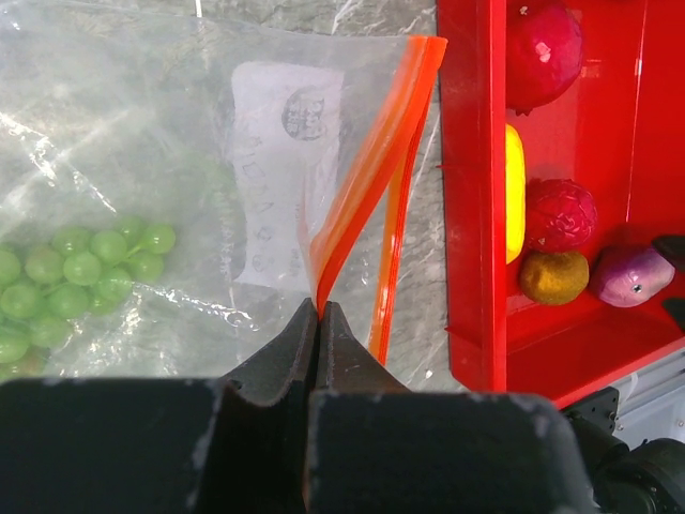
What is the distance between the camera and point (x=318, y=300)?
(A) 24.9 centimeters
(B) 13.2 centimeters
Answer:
B
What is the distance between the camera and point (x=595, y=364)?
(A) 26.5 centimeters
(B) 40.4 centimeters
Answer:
B
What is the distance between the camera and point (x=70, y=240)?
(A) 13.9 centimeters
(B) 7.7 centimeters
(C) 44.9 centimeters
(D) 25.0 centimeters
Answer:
D
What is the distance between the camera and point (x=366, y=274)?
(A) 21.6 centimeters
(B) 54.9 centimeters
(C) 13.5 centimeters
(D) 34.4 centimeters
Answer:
D
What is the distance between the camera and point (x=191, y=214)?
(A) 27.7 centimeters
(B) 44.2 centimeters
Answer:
A
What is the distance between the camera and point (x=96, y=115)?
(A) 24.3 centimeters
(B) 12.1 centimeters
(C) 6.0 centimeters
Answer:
A
